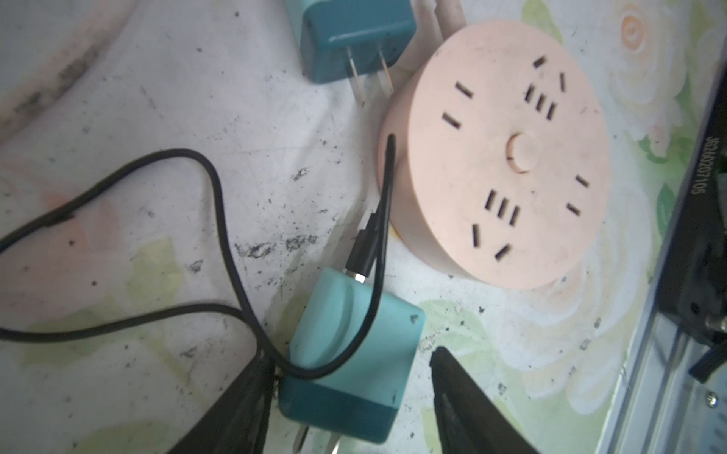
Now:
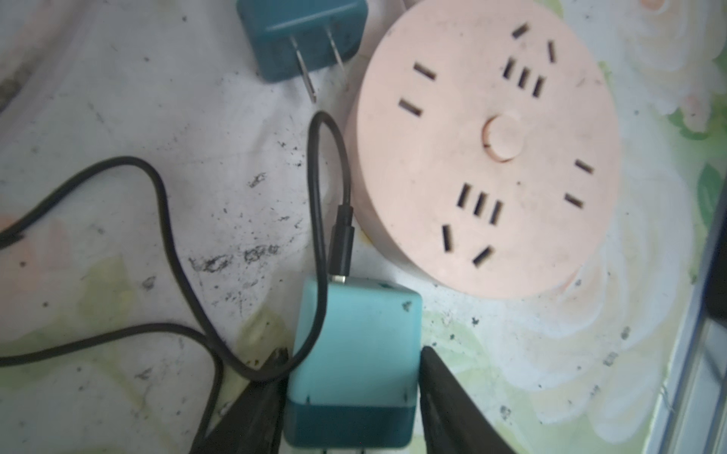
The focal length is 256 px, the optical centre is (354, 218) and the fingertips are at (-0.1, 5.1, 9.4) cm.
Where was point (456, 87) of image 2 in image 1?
[488, 106]
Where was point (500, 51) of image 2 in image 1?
[523, 78]
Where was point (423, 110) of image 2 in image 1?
[462, 124]
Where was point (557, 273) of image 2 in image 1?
[559, 269]
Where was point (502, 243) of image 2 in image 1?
[518, 242]
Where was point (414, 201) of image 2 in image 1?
[451, 202]
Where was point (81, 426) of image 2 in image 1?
[127, 401]
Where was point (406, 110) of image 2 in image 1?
[447, 122]
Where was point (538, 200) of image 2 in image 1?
[547, 207]
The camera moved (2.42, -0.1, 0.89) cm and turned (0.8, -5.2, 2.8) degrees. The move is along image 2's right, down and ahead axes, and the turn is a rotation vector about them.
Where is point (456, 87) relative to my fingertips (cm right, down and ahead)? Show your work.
Same point in image 1: (488, 106)
Lens distortion: small
Without the rotation = (488, 106) rotated by (-0.8, 5.2, -2.8) degrees = (512, 97)
Shift in x = 512 - 456 = 56 px
Pixels from centre = 512 - 354 = 158 px
Depth = (focal length × move right - pixels from centre × move ahead) / shift = (256 × 2.42 - 158 × 0.89) / 56 = (619.52 - 140.62) / 56 = 478.9 / 56 = 8.6 cm
Right of the camera ≈ 3.4 cm
Down from the camera ≈ -4.1 cm
Offset = (right, down, depth) - fingertips = (3.4, -4.1, 8.6) - (-0.1, 5.1, 9.4) = (3.5, -9.2, -0.8) cm
Is that point where the fingertips would close? no
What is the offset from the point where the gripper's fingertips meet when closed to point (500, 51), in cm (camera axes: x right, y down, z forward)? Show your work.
Same point in image 1: (523, 78)
Lens distortion: small
Without the rotation = (523, 78) rotated by (-0.8, 5.2, -2.8) degrees = (549, 64)
Shift in x = 549 - 500 = 49 px
Pixels from centre = 549 - 354 = 195 px
Depth = (focal length × move right - pixels from centre × move ahead) / shift = (256 × 2.42 - 195 × 0.89) / 49 = (619.52 - 173.55) / 49 = 445.97 / 49 = 9.1 cm
Right of the camera ≈ 5.2 cm
Down from the camera ≈ -5.6 cm
Offset = (right, down, depth) - fingertips = (5.2, -5.6, 9.1) - (-0.1, 5.1, 9.4) = (5.3, -10.7, -0.3) cm
Is that point where the fingertips would close? no
